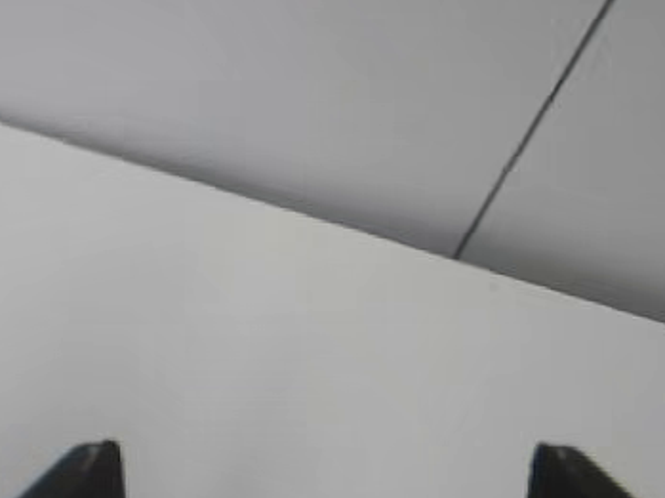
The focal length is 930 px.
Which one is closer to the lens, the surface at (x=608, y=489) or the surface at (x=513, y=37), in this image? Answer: The surface at (x=608, y=489)
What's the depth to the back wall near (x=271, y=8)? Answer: 11.1 inches
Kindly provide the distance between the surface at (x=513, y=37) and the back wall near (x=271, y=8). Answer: 2.9 inches
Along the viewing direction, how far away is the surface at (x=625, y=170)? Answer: 12.4 inches
